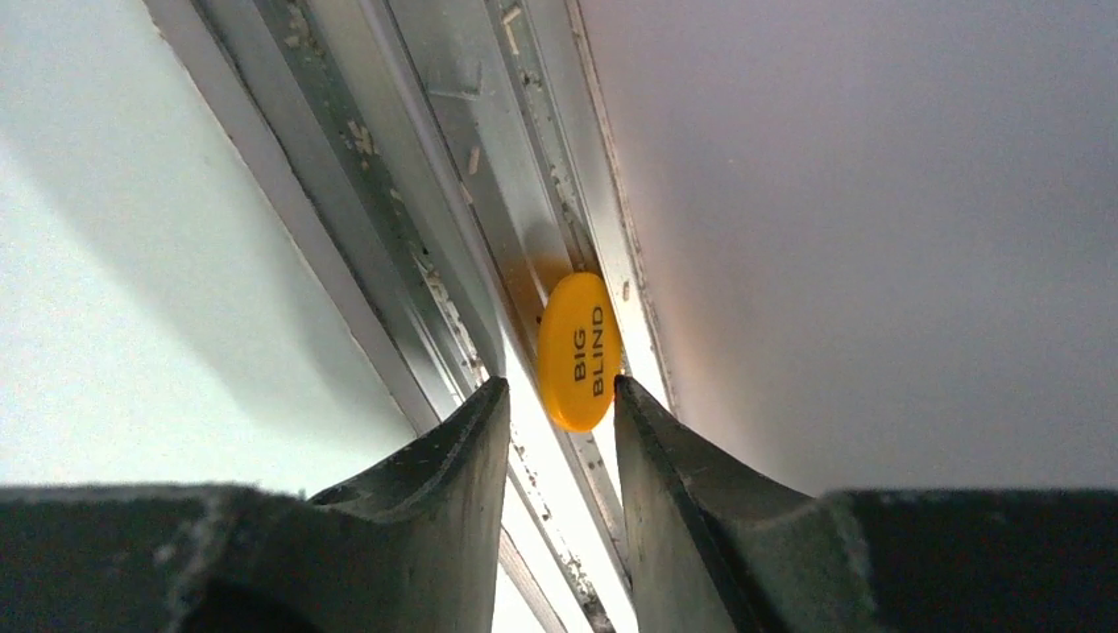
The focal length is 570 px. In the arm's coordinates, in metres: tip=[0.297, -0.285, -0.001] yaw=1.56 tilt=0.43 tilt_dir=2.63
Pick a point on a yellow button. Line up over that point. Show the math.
Yellow button: at (580, 336)
Spot straight below the gripper: (554, 363)
Gap right in the picture ≈ 0.009 m
Gap up in the picture ≈ 0.002 m
Picture right, in the arm's axes = (cos(yaw), sin(yaw)) = (cos(1.56), sin(1.56)) = (0.011, 1.000)
Picture up, in the arm's axes = (-sin(yaw), cos(yaw)) = (-1.000, 0.011)
Move = gap right · picture right + gap up · picture up = 0.009 · (0.011, 1.000) + 0.002 · (-1.000, 0.011) = (-0.002, 0.009) m
New position = tip + move = (0.297, -0.285) + (-0.002, 0.009) = (0.295, -0.276) m
Distance to move = √((-0.002)² + 0.009²) = 0.009 m
Already lined up (within 0.02 m)? 0.009 < 0.02, so yes
